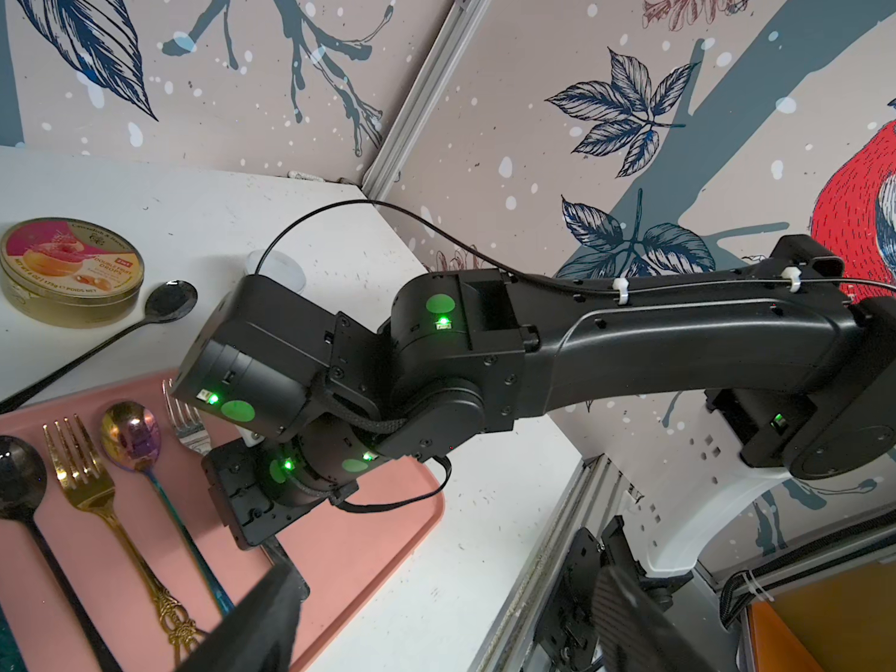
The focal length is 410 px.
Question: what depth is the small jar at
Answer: Maybe 35.9 centimetres.

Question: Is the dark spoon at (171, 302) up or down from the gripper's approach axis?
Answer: For pointing at the dark spoon at (171, 302), the required vertical shift in the end effector's frame is down.

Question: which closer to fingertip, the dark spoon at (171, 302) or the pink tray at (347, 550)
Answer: closer: the pink tray

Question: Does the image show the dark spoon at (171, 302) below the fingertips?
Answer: No.

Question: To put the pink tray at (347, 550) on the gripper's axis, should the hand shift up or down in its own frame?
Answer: To aim directly at the pink tray at (347, 550), the end effector must shift, in its own frame, down.

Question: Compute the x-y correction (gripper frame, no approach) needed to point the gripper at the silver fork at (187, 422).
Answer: Go 23.6 centimetres to the left and 12.9 centimetres down.

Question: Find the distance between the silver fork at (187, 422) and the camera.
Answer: Estimated at 36.3 centimetres.

